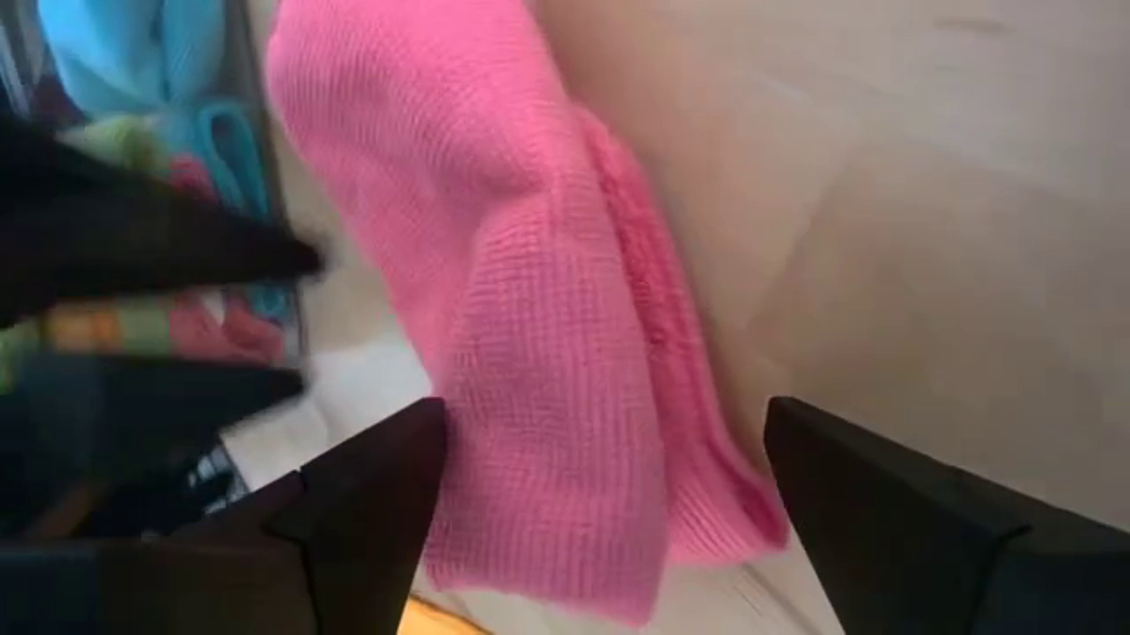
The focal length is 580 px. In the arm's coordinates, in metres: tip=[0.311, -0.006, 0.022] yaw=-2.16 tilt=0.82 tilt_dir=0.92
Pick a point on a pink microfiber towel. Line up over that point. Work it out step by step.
Pink microfiber towel: pixel (530, 302)
Where the gripper would land: (615, 418)
Error right in the image ≈ -0.008 m
Error up in the image ≈ 0.024 m
Image right, in the arm's axes = (cos(yaw), sin(yaw)) = (cos(-2.16), sin(-2.16)) = (-0.556, -0.831)
Image up, in the arm's axes = (-sin(yaw), cos(yaw)) = (0.831, -0.556)
Move = error right × image right + error up × image up = -0.008 × (-0.556, -0.831) + 0.024 × (0.831, -0.556) = (0.024, -0.007) m
Goal = tip + move = (0.311, -0.006) + (0.024, -0.007) = (0.335, -0.013) m
Length of the move = √(0.024² + (-0.007)²) = 0.025 m
Lined up before the move (within 0.02 m)? 0.025 ≥ 0.02, so no
